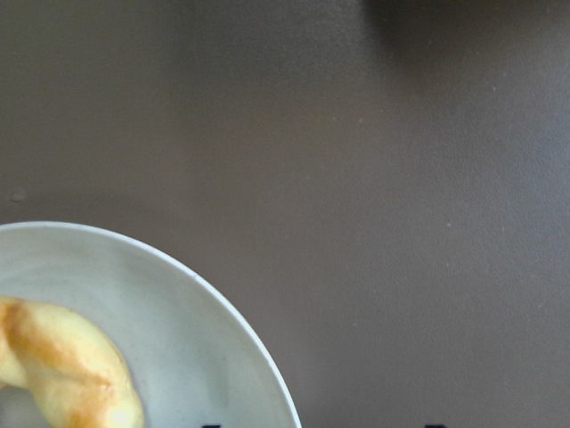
Input: Camera-to-spot at (465,18) range, in centimetres?
Output: It's 17.0cm away.
Input: Camera-to-spot at (427,172) range, in centimetres?
Output: It's 17.1cm away.
Input: Camera-to-spot at (94,403) range, in centimetres?
Output: It's 15.9cm away.
Input: Camera-to-spot at (537,223) range, in centimetres?
Output: It's 16.7cm away.
